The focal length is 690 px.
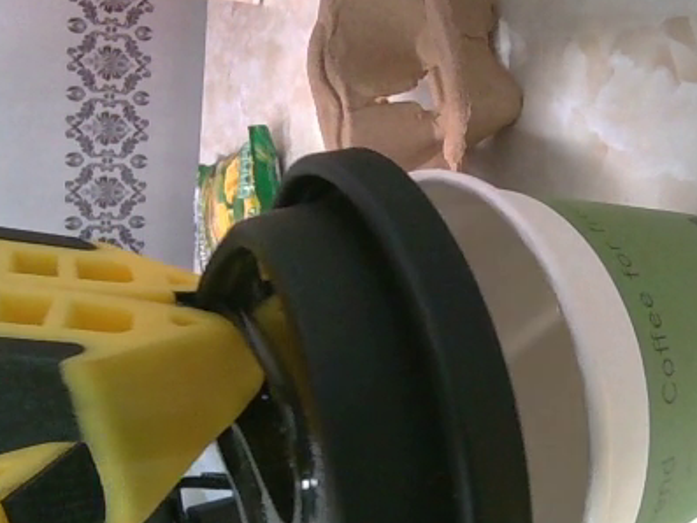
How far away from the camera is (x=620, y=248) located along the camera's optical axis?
121 mm

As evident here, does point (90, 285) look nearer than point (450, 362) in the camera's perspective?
No

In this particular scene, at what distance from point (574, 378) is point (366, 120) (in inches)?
8.60

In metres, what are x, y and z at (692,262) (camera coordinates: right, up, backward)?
(0.068, 0.000, -0.130)

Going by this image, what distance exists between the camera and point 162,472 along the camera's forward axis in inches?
4.79

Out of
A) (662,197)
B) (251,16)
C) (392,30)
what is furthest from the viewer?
(251,16)

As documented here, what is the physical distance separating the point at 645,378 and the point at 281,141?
39.2 centimetres

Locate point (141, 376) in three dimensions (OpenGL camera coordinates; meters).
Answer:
(-0.033, -0.018, -0.116)

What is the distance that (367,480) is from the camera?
84mm

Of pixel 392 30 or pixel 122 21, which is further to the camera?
pixel 122 21

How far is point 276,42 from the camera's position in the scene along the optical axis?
0.478 m

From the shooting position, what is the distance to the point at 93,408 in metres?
0.111

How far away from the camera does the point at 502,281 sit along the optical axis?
0.338ft

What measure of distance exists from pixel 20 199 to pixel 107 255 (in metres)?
0.555

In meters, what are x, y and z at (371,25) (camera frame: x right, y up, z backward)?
(0.010, 0.105, -0.302)

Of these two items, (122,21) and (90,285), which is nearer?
(90,285)

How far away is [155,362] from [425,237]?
2.08 inches

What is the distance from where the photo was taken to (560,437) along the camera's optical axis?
0.097 metres

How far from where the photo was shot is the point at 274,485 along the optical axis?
125 mm

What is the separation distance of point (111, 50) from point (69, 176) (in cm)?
12.1

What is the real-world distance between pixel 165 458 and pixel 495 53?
212 millimetres

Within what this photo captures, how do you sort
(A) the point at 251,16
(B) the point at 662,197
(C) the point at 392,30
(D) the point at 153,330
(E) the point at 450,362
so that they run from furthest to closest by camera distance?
(A) the point at 251,16
(C) the point at 392,30
(B) the point at 662,197
(D) the point at 153,330
(E) the point at 450,362

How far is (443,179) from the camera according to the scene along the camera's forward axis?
0.410ft
